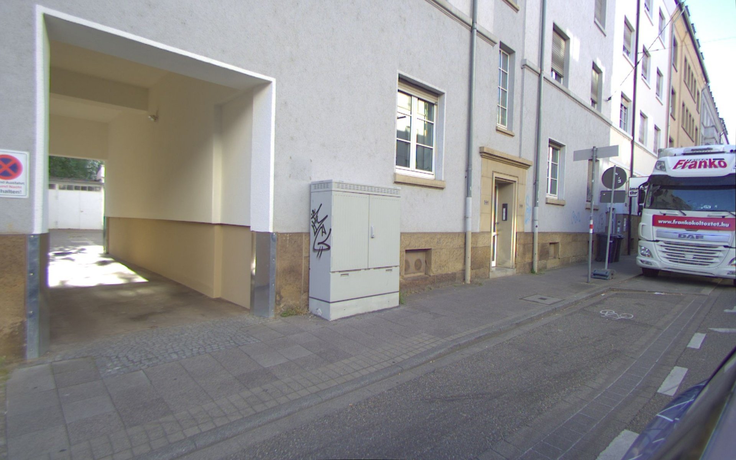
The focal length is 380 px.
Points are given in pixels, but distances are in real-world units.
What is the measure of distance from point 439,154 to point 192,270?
5.29m

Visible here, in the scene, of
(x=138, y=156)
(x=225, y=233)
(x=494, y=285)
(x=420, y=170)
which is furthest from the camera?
(x=138, y=156)

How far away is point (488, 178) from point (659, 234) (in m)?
5.70

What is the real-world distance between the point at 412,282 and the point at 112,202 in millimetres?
10170

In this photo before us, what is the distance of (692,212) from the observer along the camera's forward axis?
10.1m

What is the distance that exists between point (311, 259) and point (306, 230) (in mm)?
406

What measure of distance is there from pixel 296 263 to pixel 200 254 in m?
2.42

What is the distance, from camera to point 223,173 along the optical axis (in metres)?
6.21

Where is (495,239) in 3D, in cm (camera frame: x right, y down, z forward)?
(360, 37, 1038)

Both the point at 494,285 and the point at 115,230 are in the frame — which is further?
the point at 115,230

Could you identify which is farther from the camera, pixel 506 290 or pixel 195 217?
pixel 506 290

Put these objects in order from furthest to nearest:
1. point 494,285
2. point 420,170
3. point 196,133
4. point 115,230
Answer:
1. point 115,230
2. point 494,285
3. point 420,170
4. point 196,133

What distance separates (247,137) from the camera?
5563 millimetres

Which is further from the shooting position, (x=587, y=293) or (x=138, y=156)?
(x=138, y=156)

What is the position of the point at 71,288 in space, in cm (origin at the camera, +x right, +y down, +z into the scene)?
(-501, 104, 655)

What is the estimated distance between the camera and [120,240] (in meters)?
11.5

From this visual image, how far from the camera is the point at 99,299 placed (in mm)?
5881

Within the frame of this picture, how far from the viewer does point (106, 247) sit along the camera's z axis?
497 inches

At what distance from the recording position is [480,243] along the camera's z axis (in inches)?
344

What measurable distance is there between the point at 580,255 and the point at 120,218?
1513 centimetres

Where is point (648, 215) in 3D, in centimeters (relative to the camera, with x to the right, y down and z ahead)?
(809, -28, 1079)

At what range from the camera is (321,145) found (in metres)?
5.59

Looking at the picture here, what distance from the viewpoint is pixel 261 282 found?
5189 mm
